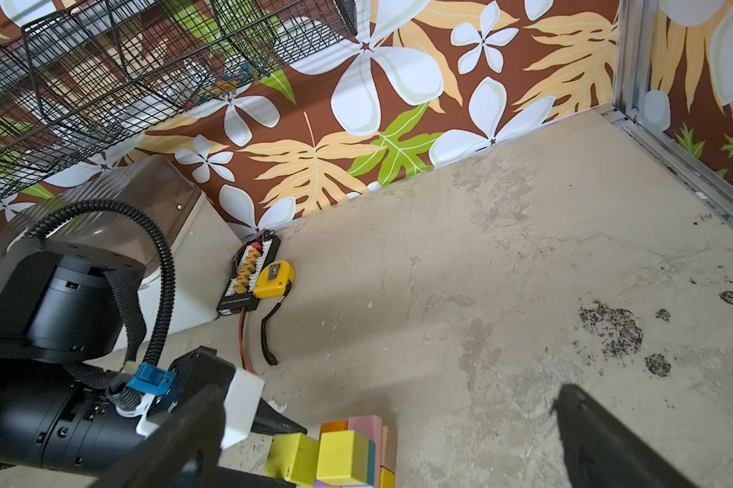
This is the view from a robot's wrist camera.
1. How wide does the small yellow cube @ (341, 467) measure?
Approx. 3.8 cm
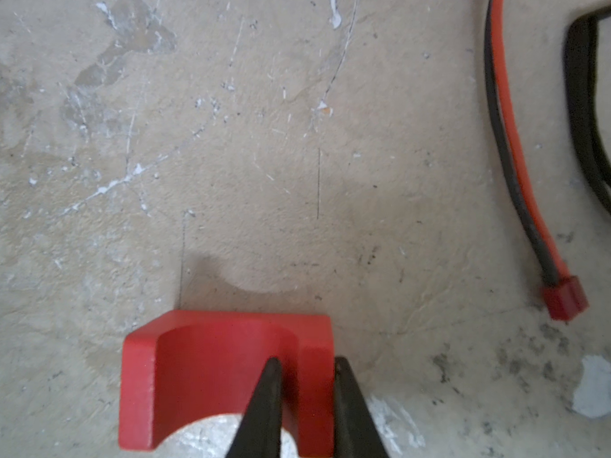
2. How wide does the red plug measure?
Approx. 1.3 cm
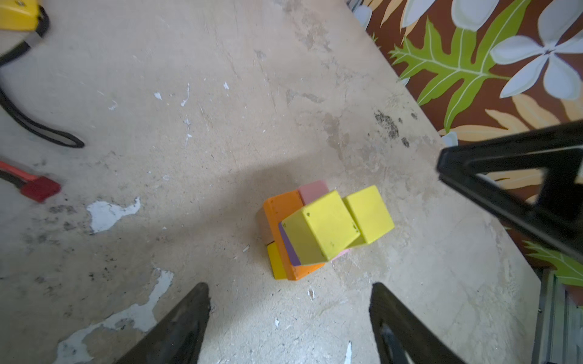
3. How wide does the yellow-green block @ (320, 229) measure?
Approx. 3.9 cm
